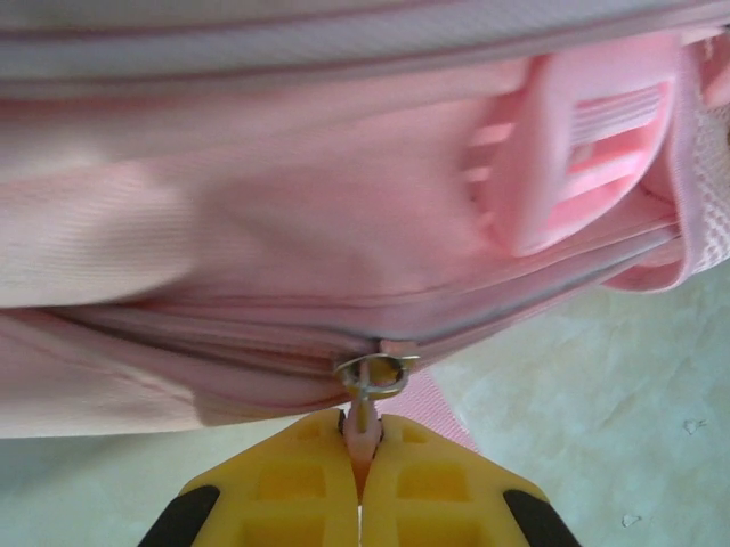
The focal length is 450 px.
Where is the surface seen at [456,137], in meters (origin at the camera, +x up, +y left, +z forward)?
(0.023, -0.016, 0.074)

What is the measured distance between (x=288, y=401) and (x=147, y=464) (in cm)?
5.5

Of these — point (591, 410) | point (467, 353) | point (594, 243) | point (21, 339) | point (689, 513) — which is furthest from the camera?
point (689, 513)

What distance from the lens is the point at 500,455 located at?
0.155 meters

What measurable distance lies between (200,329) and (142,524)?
72 mm

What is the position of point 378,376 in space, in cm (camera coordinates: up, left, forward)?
(-1.8, -0.4, 8.3)

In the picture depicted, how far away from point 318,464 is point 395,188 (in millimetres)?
46

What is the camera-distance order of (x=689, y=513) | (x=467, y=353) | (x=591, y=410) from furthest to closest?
(x=689, y=513) → (x=591, y=410) → (x=467, y=353)

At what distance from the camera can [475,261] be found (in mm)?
87

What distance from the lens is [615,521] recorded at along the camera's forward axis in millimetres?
178

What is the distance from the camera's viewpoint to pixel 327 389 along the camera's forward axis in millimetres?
85

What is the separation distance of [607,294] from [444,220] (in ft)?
0.405

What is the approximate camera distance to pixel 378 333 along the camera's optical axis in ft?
0.274

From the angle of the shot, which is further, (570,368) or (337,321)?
(570,368)

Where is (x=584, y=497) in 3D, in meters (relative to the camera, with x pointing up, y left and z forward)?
(-0.085, -0.088, 0.171)

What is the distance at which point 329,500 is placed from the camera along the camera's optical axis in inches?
2.38

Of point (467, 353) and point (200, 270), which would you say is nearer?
point (200, 270)

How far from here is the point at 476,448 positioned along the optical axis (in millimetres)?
151

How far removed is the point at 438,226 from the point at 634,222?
44 mm

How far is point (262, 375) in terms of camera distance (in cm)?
8.2

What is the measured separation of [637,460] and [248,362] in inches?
7.06

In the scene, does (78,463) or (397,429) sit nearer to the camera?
(397,429)

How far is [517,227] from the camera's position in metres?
0.078
